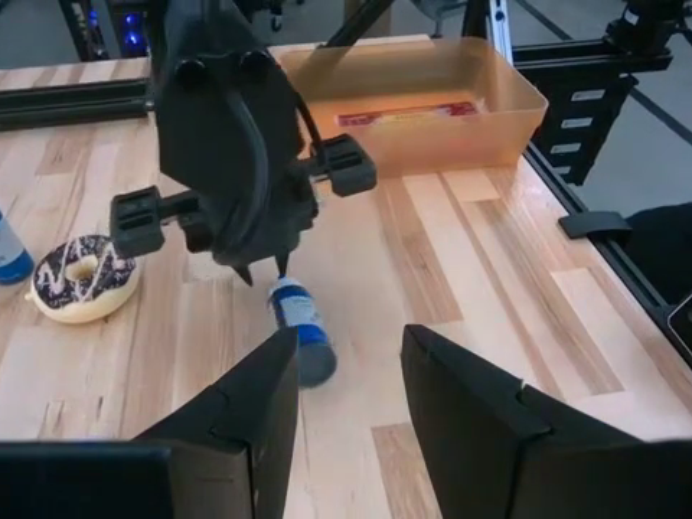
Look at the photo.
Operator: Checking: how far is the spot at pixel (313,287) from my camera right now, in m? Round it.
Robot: It's about 0.39 m away.
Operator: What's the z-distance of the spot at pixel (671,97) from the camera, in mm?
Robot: Approximately 2510 mm.
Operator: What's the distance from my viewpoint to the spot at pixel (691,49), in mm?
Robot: 2924 mm from the camera.
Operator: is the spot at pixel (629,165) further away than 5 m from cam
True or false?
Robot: False
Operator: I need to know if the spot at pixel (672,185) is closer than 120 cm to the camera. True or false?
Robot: False
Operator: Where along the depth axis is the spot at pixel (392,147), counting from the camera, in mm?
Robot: The camera is 466 mm from the spot at pixel (392,147).
